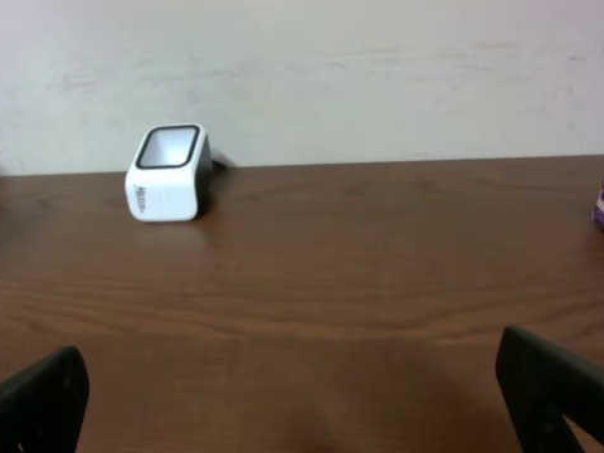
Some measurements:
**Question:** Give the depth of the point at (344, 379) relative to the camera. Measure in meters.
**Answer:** The point at (344, 379) sits about 0.289 meters away.

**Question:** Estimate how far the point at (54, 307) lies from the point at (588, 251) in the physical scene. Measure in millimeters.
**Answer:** That's roughly 505 millimeters.

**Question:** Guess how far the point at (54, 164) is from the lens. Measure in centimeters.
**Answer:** Close to 63.5 centimeters.

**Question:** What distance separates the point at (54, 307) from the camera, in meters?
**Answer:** I'd estimate 0.369 meters.

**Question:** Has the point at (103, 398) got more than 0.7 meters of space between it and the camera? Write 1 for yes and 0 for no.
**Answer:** 0

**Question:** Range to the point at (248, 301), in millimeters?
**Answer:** The depth is 364 millimeters.

